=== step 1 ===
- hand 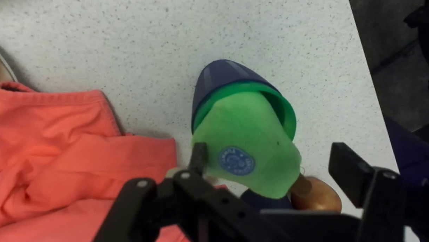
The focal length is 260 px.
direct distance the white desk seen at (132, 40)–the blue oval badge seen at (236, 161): 14.9 centimeters
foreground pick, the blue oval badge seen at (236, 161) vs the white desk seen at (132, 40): the blue oval badge
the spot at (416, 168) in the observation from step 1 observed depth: 95.1 centimeters
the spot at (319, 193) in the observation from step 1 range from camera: 33.9 centimeters
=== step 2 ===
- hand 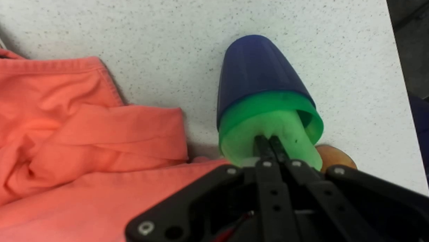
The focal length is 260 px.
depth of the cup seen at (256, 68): 18.2 centimeters
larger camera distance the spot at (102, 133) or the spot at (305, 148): the spot at (102, 133)
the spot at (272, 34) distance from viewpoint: 24.7 centimeters
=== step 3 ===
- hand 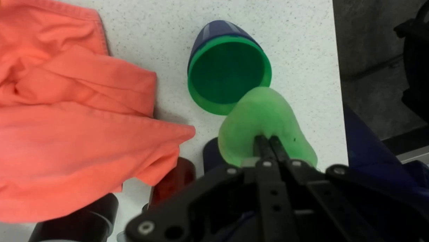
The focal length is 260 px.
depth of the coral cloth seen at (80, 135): 26.8 centimeters
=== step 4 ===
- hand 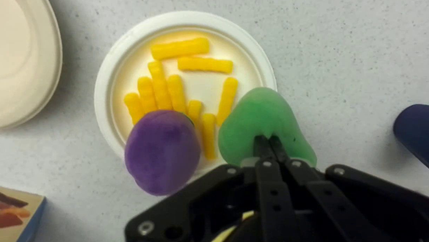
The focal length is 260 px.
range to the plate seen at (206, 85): 25.8 centimeters
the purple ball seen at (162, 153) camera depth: 20.7 centimeters
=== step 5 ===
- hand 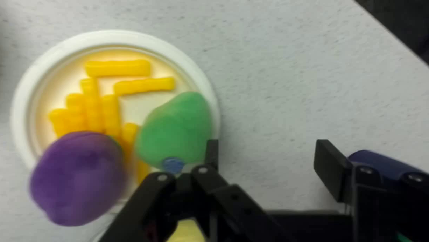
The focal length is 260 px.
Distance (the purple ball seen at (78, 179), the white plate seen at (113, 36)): 11.2 centimeters
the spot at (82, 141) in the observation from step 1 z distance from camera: 23.1 centimeters
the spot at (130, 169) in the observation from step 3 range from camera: 33.3 centimeters
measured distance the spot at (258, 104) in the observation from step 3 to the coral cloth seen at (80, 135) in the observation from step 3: 19.6 centimeters
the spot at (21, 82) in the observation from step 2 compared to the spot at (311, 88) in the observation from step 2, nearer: the spot at (21, 82) in the observation from step 2
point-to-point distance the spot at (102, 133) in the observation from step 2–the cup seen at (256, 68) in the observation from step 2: 13.9 centimeters
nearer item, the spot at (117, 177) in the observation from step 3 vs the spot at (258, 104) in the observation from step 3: the spot at (258, 104) in the observation from step 3
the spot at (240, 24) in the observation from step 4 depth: 24.4 centimeters
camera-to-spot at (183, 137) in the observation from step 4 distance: 21.5 centimeters
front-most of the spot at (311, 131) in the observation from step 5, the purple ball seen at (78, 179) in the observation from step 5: the purple ball seen at (78, 179) in the observation from step 5
